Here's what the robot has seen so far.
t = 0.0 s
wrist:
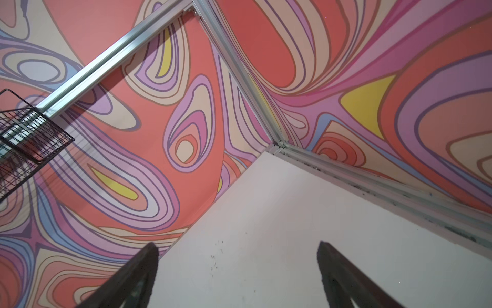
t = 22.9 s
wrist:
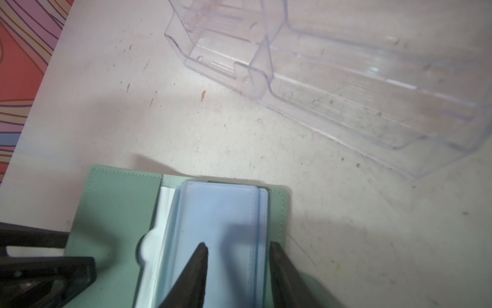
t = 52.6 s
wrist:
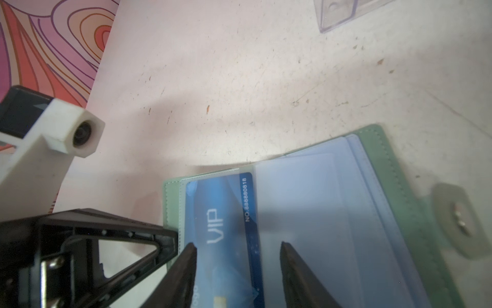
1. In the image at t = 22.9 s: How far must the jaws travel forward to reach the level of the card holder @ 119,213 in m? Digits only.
0.036
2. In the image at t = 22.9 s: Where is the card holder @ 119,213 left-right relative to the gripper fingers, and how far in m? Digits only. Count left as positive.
0.086
